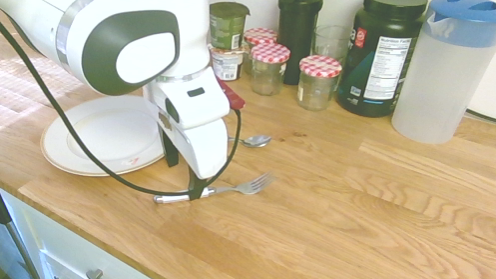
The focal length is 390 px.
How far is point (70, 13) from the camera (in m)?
0.37
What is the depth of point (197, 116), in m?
0.45
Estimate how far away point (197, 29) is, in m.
0.43
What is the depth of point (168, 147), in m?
0.63
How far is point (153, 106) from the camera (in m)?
0.59
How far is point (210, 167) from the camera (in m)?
0.49
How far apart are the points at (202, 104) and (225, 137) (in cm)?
5.1
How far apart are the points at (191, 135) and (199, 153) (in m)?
0.03
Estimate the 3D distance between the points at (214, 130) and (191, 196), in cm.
15.3
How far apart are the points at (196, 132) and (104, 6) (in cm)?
16.9
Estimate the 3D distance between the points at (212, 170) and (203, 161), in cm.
2.2
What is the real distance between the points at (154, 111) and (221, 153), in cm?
16.2
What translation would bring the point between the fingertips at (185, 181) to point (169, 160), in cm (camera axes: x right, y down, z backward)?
-2.7, -3.3, -1.3
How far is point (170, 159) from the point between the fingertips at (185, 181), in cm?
4.5
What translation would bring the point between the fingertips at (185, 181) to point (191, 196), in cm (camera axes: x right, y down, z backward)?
1.2, 1.9, 4.6
